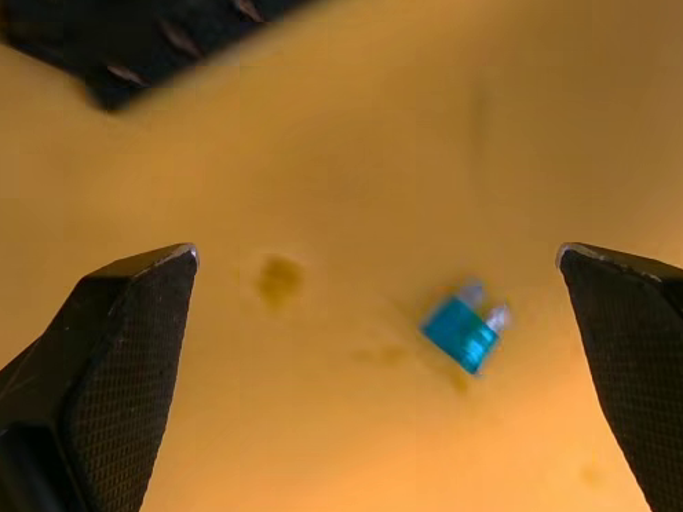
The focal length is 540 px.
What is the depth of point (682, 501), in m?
0.068
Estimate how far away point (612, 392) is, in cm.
8.6
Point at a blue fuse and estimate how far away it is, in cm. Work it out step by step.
Pixel: (461, 328)
Opposite edges: (443, 302), (495, 346)
Size in pixels = √((495 − 443)² + (346 − 302)²) = 68 px
Physical size ≈ 1.8 cm
Distance from the camera = focal length × physical size / size in pixels = 540 × 1.8 / 68 = 14.3 cm
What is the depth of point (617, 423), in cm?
8.4
